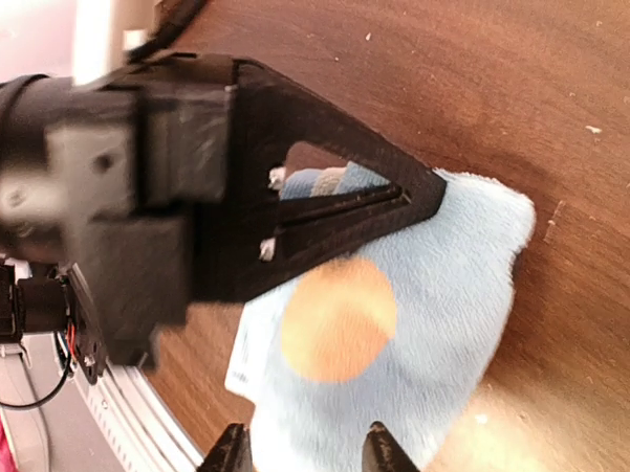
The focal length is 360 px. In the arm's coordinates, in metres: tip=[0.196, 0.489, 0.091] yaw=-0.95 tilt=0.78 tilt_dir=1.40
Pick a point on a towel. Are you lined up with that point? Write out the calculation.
Towel: at (386, 334)
Going straight down, the gripper lands at: (369, 399)
Offset right in the image ~ 0.006 m
Offset up in the image ~ 0.026 m
Image right, in the arm's axes = (cos(yaw), sin(yaw)) = (cos(-0.95), sin(-0.95)) = (0.582, -0.813)
Image up, in the arm's axes = (-sin(yaw), cos(yaw)) = (0.813, 0.582)
Move = offset right * image right + offset up * image up = 0.006 * (0.582, -0.813) + 0.026 * (0.813, 0.582) = (0.025, 0.010) m
Goal = tip + move = (0.196, 0.489) + (0.025, 0.010) = (0.221, 0.499) m
Distance to move = sqrt(0.025**2 + 0.010**2) = 0.027 m
Lined up (within 0.02 m)? 0.027 >= 0.02, so no
